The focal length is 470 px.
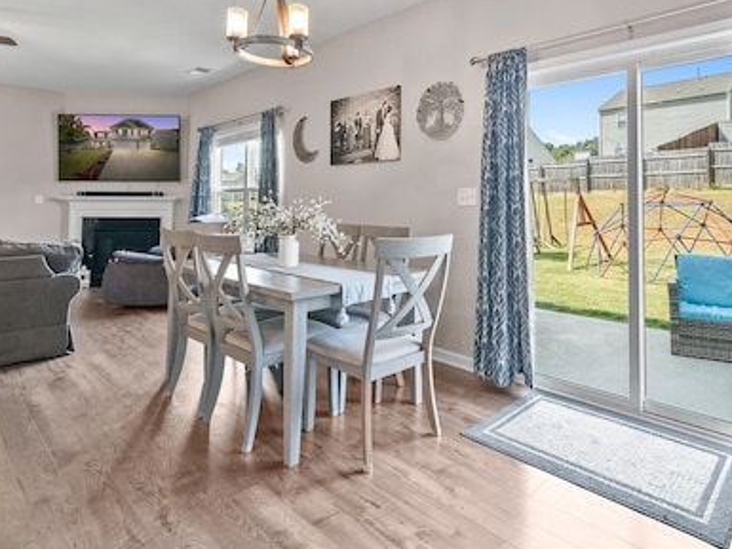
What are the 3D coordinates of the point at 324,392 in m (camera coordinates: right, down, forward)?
(-0.22, 0.71, 2.99)

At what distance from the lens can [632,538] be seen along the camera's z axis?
1551 millimetres

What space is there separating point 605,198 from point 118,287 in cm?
496

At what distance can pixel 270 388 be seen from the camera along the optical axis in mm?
3088

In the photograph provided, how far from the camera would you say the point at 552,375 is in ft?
9.33

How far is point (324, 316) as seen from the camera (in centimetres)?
270

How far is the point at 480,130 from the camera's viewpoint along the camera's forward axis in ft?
9.79

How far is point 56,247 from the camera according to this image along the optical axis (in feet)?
12.6

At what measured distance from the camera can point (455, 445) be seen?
224 cm

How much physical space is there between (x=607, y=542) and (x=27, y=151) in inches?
306

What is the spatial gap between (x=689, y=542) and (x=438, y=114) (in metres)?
2.77

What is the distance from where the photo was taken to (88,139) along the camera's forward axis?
6898mm

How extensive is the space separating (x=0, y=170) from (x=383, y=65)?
556 cm

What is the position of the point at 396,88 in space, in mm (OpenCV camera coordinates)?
(267, -1477, 3583)

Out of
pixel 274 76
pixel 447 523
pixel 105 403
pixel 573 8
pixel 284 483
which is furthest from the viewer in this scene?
pixel 274 76

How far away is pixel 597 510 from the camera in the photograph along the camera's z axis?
1713mm

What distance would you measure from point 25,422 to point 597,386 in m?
3.09

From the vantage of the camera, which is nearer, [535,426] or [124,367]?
[535,426]

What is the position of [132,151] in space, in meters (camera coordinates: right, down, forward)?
(-3.17, -1.76, 6.98)

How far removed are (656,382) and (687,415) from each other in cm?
23

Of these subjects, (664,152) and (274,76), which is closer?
(664,152)

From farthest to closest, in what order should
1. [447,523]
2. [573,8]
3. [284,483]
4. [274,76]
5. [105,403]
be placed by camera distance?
[274,76] → [105,403] → [573,8] → [284,483] → [447,523]

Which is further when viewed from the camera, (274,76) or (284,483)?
(274,76)
